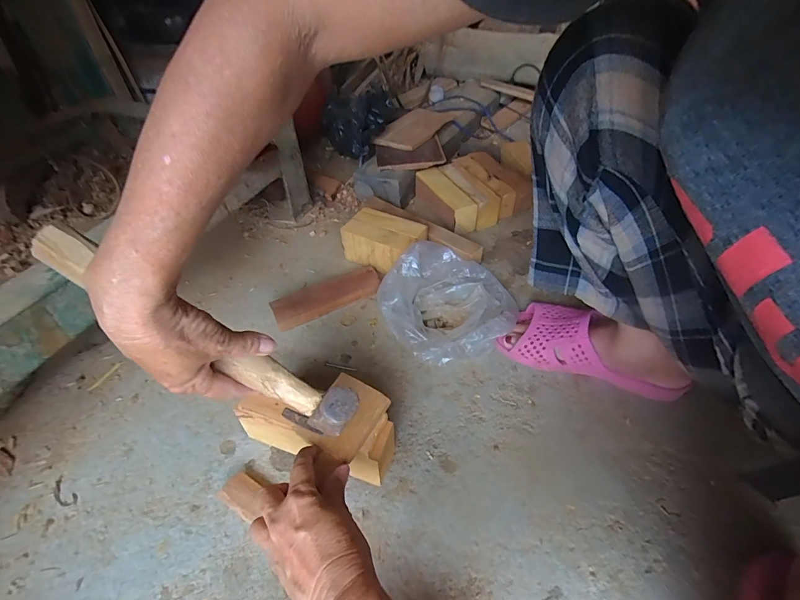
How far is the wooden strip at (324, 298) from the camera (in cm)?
64.5
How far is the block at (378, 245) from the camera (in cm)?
70.4
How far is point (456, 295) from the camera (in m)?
0.568
